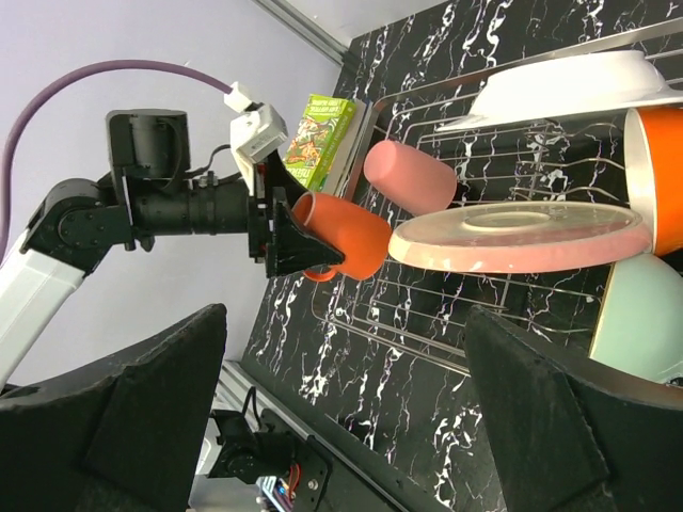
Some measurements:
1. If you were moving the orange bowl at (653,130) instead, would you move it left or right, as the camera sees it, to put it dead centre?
Left
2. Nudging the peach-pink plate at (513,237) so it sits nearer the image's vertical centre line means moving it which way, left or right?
Left
